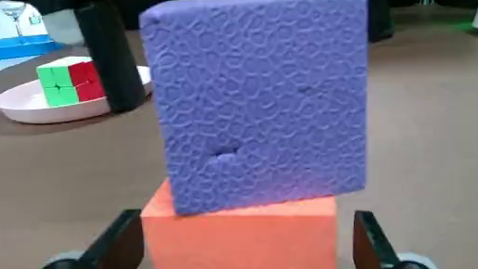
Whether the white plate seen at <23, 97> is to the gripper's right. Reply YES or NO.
NO

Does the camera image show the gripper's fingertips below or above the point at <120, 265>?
In the camera image, the gripper's fingertips are above the point at <120, 265>.

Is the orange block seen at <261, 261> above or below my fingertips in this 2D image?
In the 2D image, the orange block seen at <261, 261> is below the fingertips.

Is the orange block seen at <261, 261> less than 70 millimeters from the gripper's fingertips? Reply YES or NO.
YES

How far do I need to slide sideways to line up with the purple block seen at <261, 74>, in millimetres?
7 millimeters to the right, approximately.

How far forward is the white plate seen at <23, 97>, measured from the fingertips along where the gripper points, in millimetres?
I'd say 284 millimeters.

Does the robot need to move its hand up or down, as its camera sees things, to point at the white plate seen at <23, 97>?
In the picture, up.

